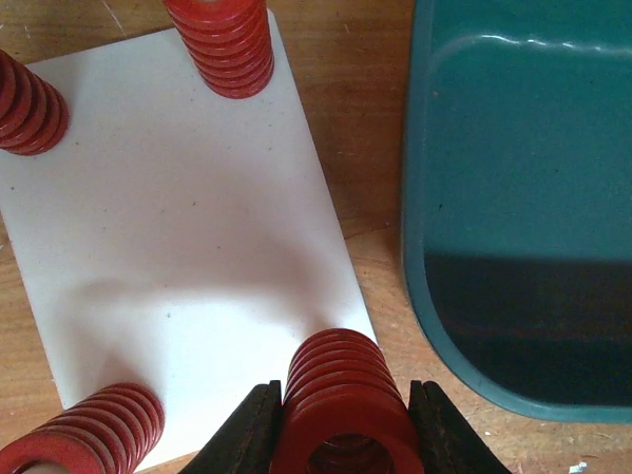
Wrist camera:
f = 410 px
**Question:** How far forward must the end effector still travel before its fingertips draw even with the large spring at (34, 110)?
**Answer:** 73 mm along the approach axis.

**Question:** need to line the fingers up with the teal bin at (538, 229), which way, left or right?
**Answer:** right

**Question:** Along the gripper's pointing direction, how far is the fingertip plane from the teal bin?
**Answer:** Approximately 100 mm.

